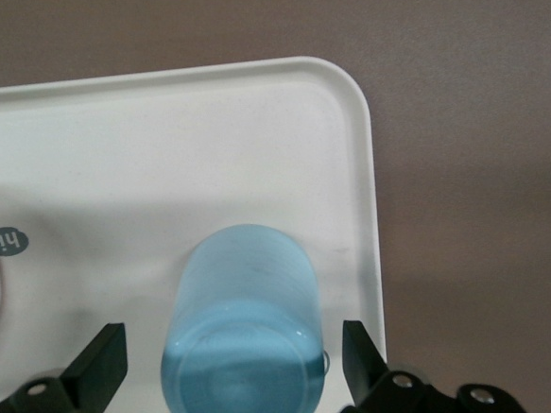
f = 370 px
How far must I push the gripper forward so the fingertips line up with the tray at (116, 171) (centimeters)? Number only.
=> 3.5
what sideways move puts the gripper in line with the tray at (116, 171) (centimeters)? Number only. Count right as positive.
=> -6.5
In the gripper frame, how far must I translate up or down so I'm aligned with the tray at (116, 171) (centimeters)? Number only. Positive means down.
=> -6.9
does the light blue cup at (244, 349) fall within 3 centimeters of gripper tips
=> no
